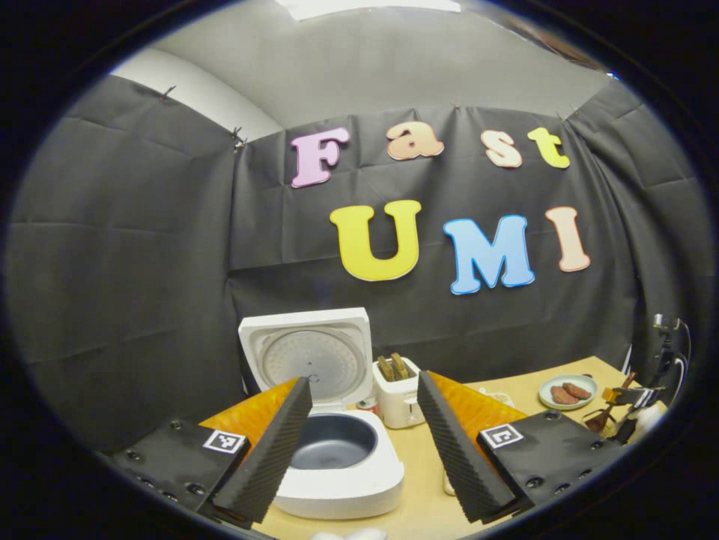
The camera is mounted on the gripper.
How much distance separates the camera from pixel (549, 202)? -> 0.786 m
From where this photo was taken, how far away is pixel (244, 320)? -> 0.435 m
Taking depth into account, what's the distance between pixel (477, 106) and pixel (206, 157)? -> 1.510 m
Compute the depth of pixel (244, 154) in camera coordinates. -> 1.153 m
Tell me the distance between the camera and pixel (206, 157). -> 0.937 m
